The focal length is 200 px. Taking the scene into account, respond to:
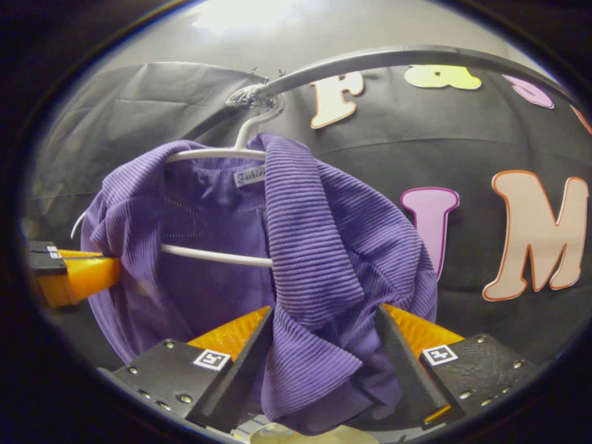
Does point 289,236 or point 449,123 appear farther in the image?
point 449,123

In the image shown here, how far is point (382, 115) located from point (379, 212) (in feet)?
1.457

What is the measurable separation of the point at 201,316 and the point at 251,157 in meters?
0.171

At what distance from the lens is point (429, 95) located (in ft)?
1.083

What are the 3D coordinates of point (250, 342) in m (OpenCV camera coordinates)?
(-0.026, 0.069, 0.081)

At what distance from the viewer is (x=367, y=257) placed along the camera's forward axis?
0.150m

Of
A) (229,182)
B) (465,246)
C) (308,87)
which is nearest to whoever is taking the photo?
(229,182)

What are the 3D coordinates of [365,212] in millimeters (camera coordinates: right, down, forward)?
(58, -9, 157)

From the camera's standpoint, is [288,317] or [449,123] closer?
[288,317]

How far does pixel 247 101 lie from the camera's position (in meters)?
0.161

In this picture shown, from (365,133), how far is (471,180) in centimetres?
30.2

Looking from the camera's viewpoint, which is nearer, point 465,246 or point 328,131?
point 465,246

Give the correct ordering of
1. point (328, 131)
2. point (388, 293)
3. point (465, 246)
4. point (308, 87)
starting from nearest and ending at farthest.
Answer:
point (388, 293) → point (465, 246) → point (328, 131) → point (308, 87)

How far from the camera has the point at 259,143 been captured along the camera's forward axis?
0.547ft

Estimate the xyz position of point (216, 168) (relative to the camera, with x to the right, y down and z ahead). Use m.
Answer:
(-0.085, -0.064, 0.189)

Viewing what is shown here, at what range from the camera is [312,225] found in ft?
0.407

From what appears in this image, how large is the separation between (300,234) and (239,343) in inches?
3.18

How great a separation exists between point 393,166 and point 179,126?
0.750 meters

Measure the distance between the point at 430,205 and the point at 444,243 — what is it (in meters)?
0.099

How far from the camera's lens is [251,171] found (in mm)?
179

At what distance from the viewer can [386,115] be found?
41.3 cm

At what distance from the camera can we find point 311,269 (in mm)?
113

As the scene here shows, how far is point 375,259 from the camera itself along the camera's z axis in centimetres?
14.8
